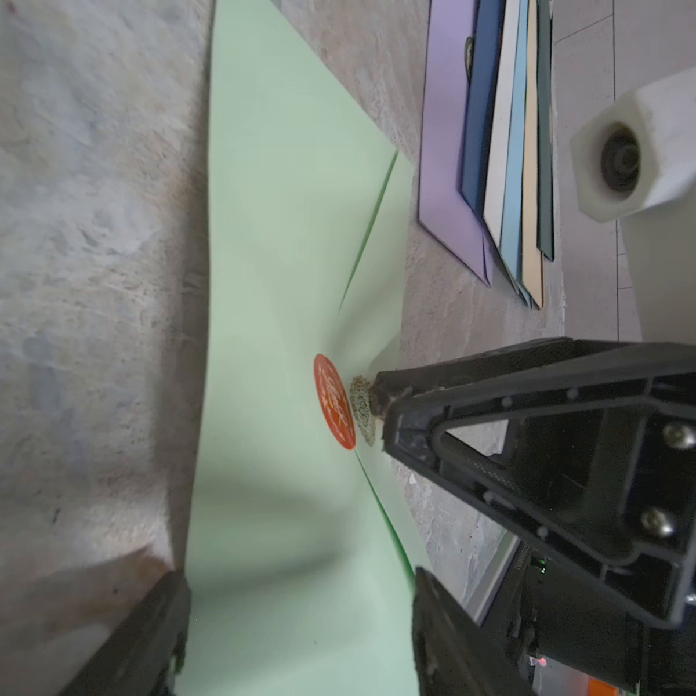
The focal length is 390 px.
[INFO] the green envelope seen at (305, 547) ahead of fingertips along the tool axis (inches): 0.8
